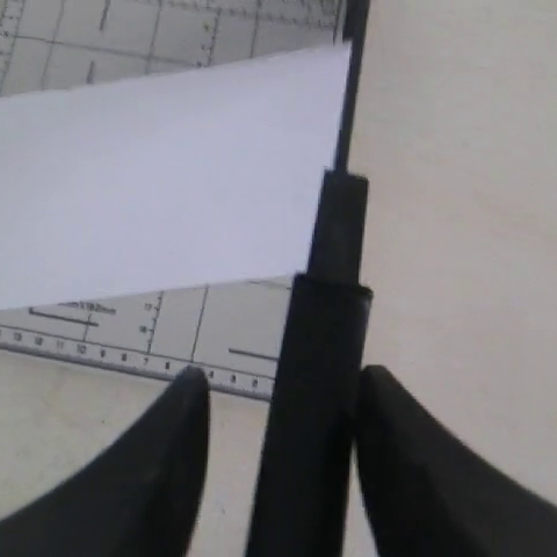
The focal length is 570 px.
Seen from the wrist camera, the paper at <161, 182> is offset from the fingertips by 5.6 cm to the left.
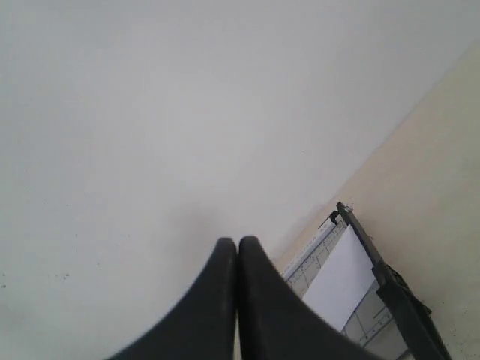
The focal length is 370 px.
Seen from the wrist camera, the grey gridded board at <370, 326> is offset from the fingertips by 12.9 cm to the right.
